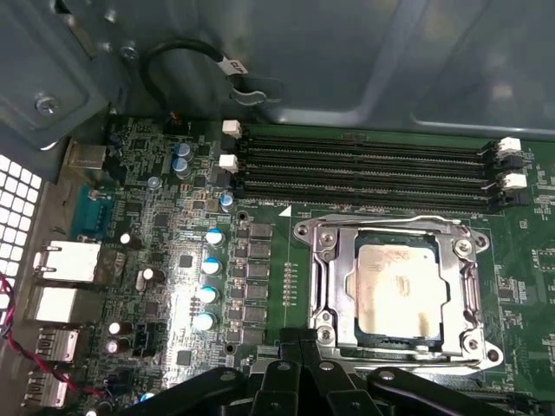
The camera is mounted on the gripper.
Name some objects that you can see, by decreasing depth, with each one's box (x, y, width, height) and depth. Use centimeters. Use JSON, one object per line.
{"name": "black memory slot", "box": [248, 136, 235, 27], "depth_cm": 19.4}
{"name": "black memory slot", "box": [245, 167, 241, 29], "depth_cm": 18.8}
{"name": "black memory slot", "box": [246, 149, 237, 30], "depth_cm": 18.8}
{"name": "blue cylindrical capacitor", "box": [174, 143, 19, 18], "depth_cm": 18.5}
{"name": "black memory slot", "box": [239, 183, 248, 29], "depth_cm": 18.5}
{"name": "blue cylindrical capacitor", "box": [172, 158, 19, 21], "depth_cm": 18.2}
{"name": "blue cylindrical capacitor", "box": [219, 192, 16, 20], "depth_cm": 17.7}
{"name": "green motherboard", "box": [86, 117, 469, 291], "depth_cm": 17.2}
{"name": "blue cylindrical capacitor", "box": [206, 228, 19, 19], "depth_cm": 17.1}
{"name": "black cable", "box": [139, 39, 130, 84], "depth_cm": 17.0}
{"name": "blue cylindrical capacitor", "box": [201, 257, 21, 19], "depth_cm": 16.7}
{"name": "silver computer processor", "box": [294, 215, 209, 159], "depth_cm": 16.5}
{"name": "blue cylindrical capacitor", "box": [196, 285, 23, 19], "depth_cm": 16.3}
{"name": "blue cylindrical capacitor", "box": [193, 312, 25, 19], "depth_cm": 16.0}

